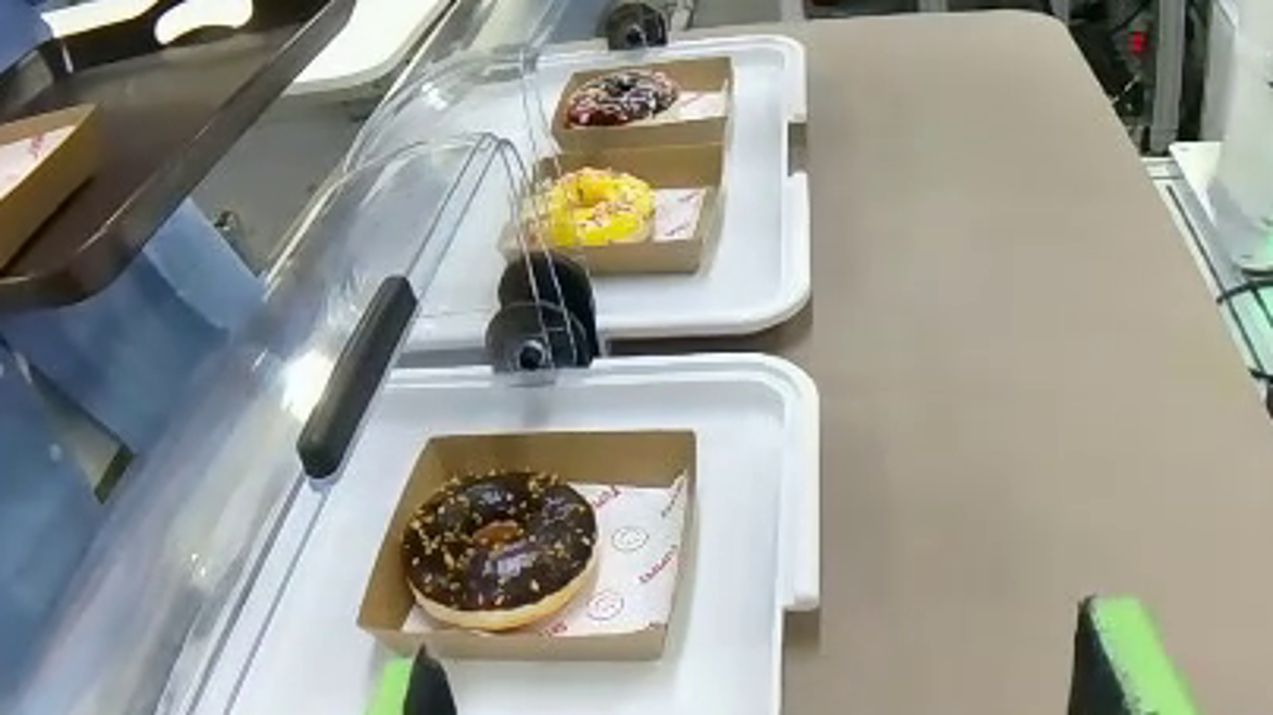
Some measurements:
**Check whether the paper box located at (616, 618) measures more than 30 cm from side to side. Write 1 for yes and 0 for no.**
0

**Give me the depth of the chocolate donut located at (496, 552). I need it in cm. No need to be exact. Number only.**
51

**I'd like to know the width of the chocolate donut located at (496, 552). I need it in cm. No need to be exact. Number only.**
9

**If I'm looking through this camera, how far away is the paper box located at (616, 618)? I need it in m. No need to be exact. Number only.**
0.50

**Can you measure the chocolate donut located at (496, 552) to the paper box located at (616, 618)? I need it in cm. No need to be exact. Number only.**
6

